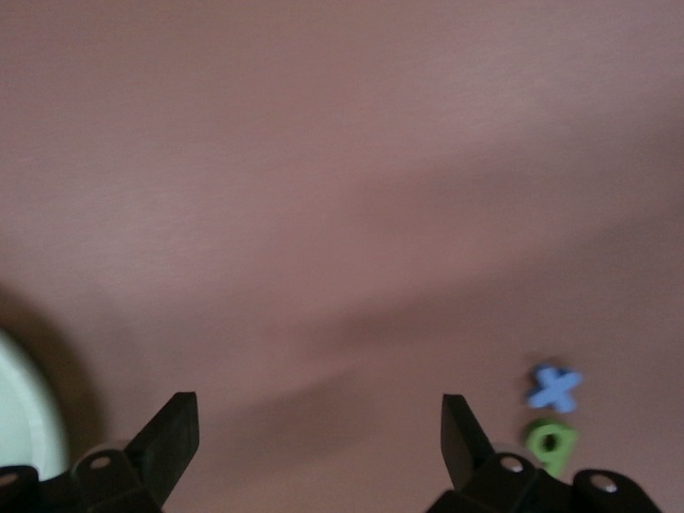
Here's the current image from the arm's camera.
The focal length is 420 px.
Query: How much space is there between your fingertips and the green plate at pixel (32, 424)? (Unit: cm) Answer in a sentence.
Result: The gap between the jaw tips and the green plate is about 16.0 cm.
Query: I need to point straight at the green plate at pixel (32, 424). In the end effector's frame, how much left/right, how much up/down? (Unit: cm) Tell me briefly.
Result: The gripper should go 15.1 cm left and 2.6 cm down.
